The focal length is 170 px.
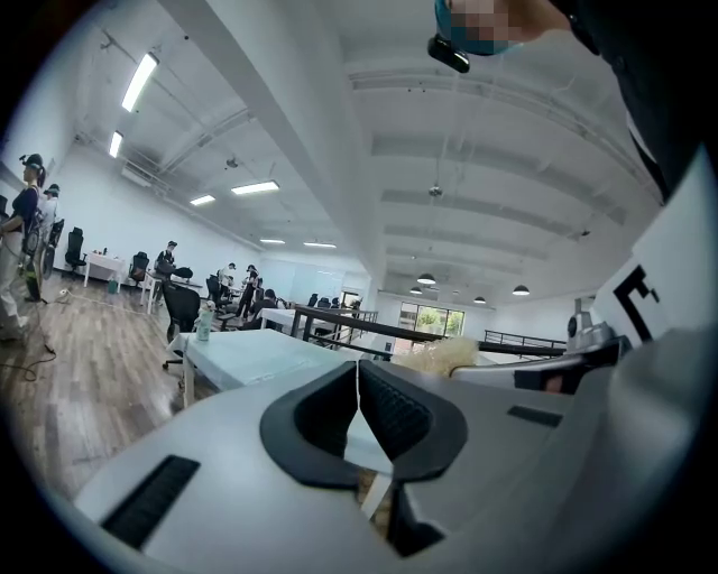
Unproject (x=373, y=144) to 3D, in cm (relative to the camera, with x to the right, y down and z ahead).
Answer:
(26.1, -221.6, 227.7)

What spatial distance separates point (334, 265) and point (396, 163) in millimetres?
3901

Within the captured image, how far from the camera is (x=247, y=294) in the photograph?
3.752 m

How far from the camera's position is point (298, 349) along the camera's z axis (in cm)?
109.7

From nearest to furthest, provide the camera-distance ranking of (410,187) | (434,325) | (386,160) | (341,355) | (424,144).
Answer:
(341,355) < (424,144) < (386,160) < (410,187) < (434,325)

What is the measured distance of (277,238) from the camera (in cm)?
596.4

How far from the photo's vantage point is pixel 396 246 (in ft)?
19.422

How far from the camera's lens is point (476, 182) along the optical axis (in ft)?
8.406

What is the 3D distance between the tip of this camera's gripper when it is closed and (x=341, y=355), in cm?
115.0

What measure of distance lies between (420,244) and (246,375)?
225.11 inches

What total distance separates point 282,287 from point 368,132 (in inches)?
206.81

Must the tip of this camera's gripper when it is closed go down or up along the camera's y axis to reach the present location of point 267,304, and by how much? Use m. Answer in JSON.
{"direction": "down", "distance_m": 0.352}

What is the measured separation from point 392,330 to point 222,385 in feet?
3.799

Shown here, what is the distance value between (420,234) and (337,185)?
3851mm

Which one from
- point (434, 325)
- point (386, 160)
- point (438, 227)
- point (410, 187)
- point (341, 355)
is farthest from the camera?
point (434, 325)

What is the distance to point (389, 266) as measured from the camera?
21.614ft

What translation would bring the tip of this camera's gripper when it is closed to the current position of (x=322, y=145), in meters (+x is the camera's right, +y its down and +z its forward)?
(-0.301, -1.225, 1.096)

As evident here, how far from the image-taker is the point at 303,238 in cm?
600.0

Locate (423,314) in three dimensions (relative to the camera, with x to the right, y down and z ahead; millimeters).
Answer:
(2589, 1285, 6257)

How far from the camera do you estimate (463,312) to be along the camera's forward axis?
6.020 meters

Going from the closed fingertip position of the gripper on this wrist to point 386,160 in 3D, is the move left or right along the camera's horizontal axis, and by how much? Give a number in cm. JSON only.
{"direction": "right", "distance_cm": 52.4}

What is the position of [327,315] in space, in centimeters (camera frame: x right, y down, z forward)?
(-26.5, 30.4, 147.4)

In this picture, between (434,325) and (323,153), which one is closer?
(323,153)

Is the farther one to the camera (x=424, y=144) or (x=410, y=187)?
(x=410, y=187)

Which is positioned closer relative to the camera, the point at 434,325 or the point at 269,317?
the point at 269,317

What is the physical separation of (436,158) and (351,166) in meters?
1.387

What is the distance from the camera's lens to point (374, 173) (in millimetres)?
2966
